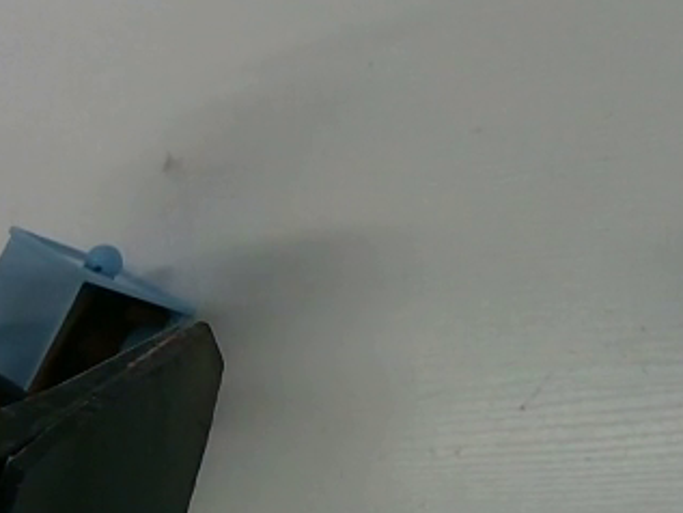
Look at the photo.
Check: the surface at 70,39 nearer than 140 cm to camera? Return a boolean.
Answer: True
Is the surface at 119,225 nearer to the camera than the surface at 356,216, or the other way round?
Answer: The surface at 356,216
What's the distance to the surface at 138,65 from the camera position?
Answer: 57.8 cm
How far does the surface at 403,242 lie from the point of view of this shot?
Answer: 42.7 cm
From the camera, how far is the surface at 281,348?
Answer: 44.8 cm
